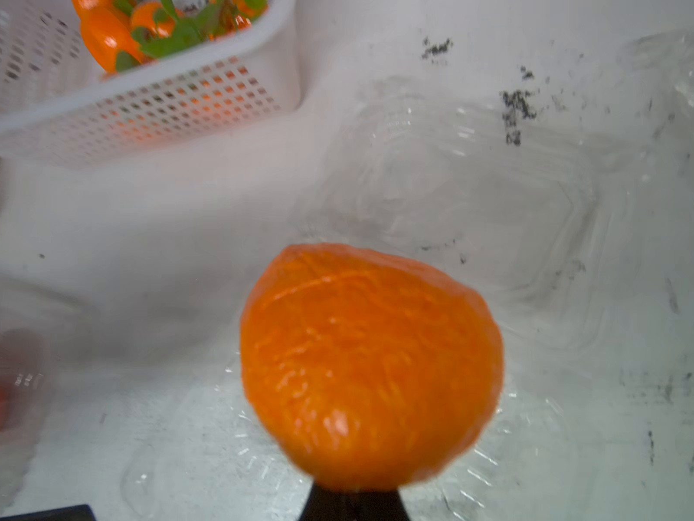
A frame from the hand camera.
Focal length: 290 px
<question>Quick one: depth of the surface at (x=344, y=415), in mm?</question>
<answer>64 mm</answer>
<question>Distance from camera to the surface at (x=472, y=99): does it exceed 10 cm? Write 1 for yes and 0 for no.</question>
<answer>1</answer>
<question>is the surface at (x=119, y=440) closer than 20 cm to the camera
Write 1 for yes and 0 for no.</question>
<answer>0</answer>
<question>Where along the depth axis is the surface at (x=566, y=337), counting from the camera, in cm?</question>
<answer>19.4 cm</answer>
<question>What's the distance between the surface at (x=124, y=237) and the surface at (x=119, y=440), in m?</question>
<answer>0.177 m</answer>
